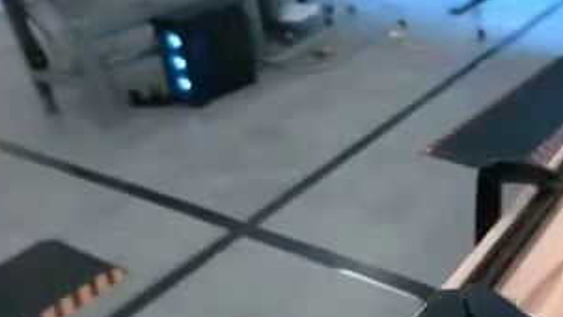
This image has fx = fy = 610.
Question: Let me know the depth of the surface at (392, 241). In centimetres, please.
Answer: 207

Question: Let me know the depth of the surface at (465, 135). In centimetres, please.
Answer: 270

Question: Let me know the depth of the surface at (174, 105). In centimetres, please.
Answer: 358

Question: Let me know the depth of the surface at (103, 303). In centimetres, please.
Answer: 205

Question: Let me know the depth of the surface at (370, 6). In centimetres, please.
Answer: 484

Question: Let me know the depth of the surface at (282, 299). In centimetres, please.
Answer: 189

